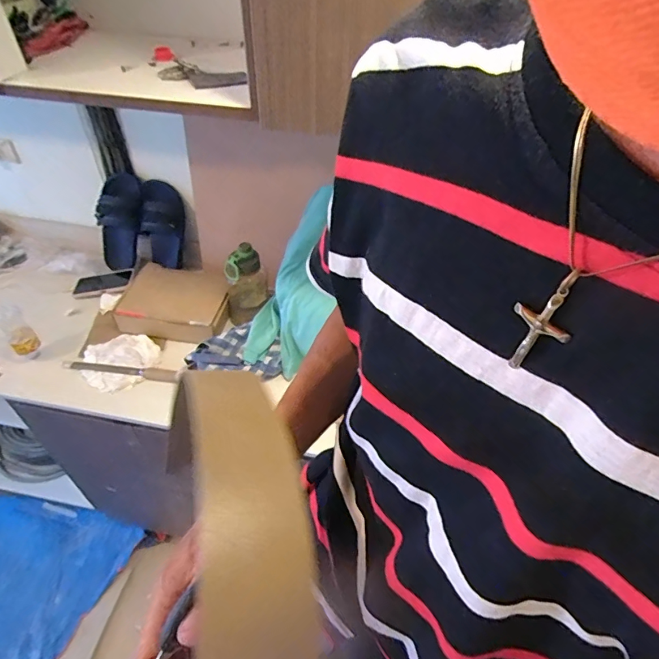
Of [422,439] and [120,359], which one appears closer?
[422,439]

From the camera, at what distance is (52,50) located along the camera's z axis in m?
0.86

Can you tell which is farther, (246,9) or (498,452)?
(246,9)

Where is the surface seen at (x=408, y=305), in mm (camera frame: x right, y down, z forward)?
(36, -11, 203)

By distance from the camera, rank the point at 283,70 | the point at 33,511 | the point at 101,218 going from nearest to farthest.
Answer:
the point at 283,70, the point at 101,218, the point at 33,511

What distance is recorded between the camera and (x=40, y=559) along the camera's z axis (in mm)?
1690

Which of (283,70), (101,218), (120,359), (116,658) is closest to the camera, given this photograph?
(283,70)

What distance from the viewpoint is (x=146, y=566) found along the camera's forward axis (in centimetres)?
162.6

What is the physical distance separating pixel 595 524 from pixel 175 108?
77.6 cm

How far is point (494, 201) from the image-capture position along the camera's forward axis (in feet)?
0.52

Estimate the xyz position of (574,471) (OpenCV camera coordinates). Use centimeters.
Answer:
(11.0, 6.4, 19.9)

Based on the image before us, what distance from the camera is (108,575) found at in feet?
5.29

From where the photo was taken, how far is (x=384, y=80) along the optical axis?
21.0 centimetres

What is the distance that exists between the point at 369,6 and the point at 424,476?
0.55 meters

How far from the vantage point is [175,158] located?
4.128 feet

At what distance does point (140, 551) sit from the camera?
1638 mm

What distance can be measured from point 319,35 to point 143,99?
0.31 m

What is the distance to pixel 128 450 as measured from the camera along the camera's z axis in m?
1.20

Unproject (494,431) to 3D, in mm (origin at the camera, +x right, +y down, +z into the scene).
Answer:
(85, 52, 227)

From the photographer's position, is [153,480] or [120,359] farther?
[153,480]

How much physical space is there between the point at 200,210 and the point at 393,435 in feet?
3.01

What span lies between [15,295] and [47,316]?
0.15m

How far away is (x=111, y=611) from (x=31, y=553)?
42.0cm
